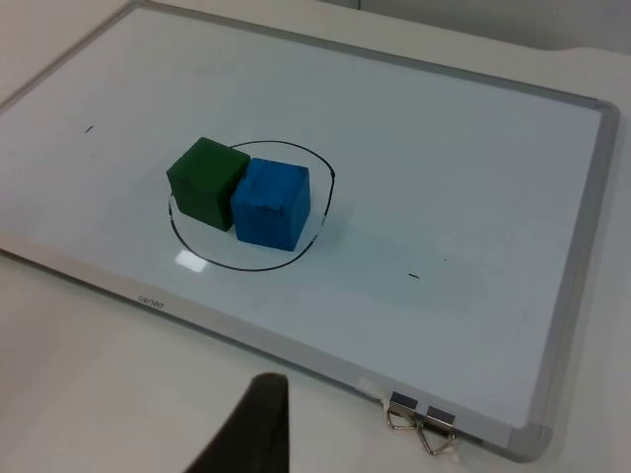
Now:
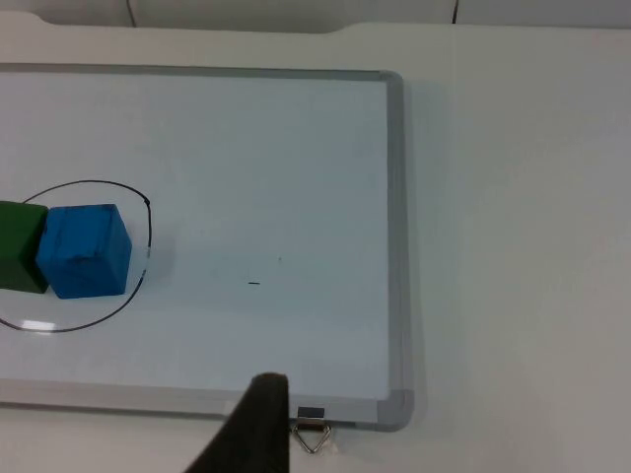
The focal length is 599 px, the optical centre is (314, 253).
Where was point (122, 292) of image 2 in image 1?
[292, 249]
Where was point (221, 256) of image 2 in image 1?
[388, 242]
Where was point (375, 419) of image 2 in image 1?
[504, 444]
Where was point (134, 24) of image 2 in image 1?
[359, 7]
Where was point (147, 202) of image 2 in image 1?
[333, 174]
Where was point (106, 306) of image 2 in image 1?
[275, 259]
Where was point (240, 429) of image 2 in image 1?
on the gripper
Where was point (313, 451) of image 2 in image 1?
[432, 453]
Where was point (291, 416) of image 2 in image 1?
[419, 412]
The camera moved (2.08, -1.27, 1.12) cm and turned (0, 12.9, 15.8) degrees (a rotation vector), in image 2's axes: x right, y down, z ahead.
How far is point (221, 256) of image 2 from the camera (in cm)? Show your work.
In image 1: (388, 242)
Lens distortion: small
Corrected for the turn = (388, 242) rotated by (0, -12.9, -15.8) degrees = (248, 241)
Disparity in x = 248 - 221 = 27 px
Pixels from centre = 248 - 314 = -66 px
Depth = (focal length × move right - pixels from centre × move ahead) / disparity = (599 × 2.08 - (-66) × 1.12) / 27 = (1245.92 - (-73.92)) / 27 = 1319.84 / 27 = 48.9 cm
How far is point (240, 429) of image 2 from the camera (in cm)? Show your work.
In image 1: it moves with the camera, so can't triangulate
Depth ≈ 9.4 cm
